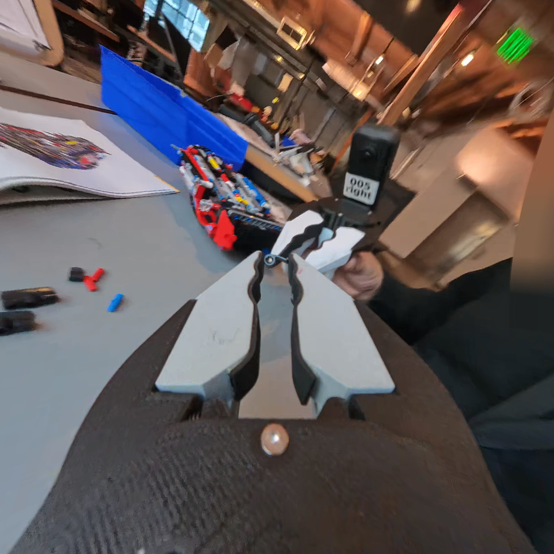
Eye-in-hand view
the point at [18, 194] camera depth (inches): 8.0
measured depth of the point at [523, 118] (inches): 123.3
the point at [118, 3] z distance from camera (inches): 123.8
